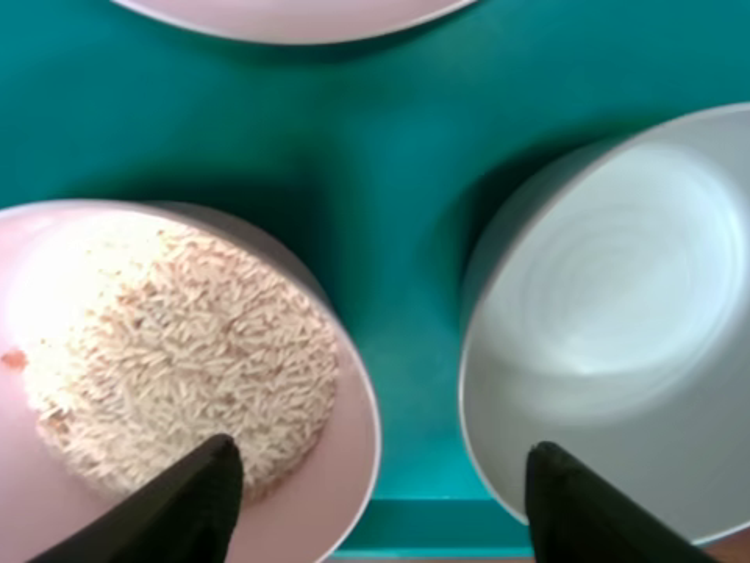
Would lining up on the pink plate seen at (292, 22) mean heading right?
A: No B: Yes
A

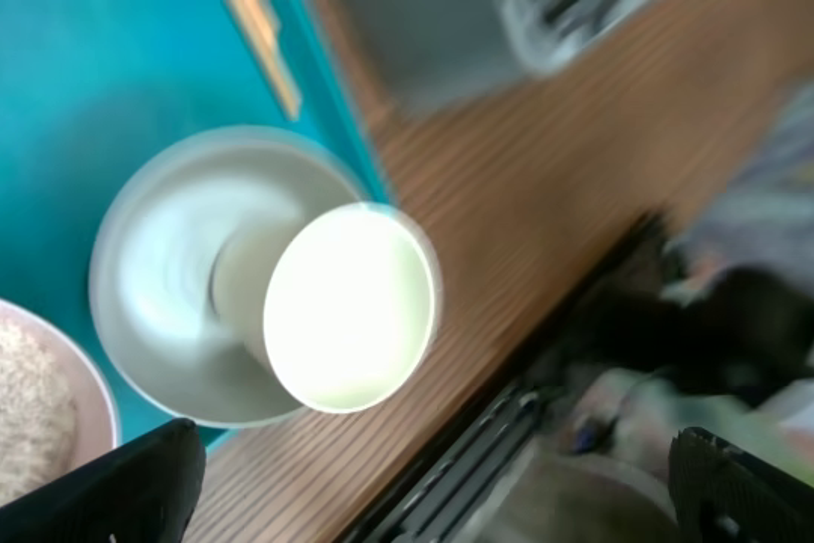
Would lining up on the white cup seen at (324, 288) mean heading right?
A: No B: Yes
A

